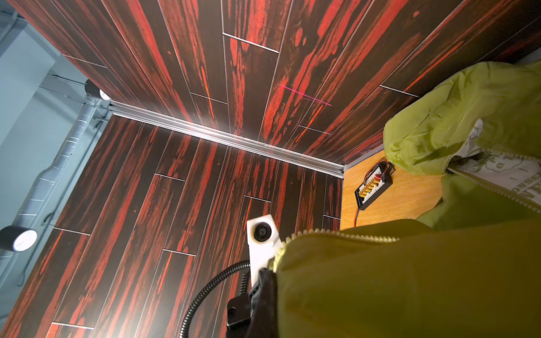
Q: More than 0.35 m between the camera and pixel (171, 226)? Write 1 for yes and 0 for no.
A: 1
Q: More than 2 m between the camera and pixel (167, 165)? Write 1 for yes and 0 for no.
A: 0
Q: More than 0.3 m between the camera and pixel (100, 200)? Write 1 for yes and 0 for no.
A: 1
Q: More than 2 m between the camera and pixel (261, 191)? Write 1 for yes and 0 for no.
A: 0
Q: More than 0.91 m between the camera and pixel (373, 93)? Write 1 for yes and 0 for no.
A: 0
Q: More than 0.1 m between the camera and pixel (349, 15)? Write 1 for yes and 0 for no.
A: 1
